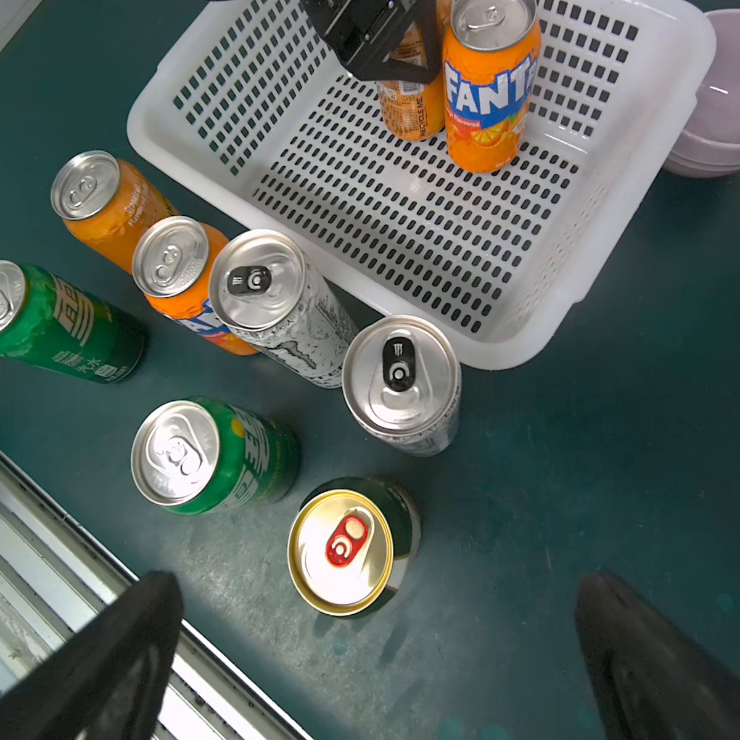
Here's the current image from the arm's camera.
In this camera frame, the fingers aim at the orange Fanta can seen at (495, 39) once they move up.
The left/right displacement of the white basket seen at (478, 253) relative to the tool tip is 3.6 in to the right.
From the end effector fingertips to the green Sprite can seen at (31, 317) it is 12.3 in.
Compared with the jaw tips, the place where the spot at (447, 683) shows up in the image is lower.
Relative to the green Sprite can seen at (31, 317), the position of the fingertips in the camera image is lower.
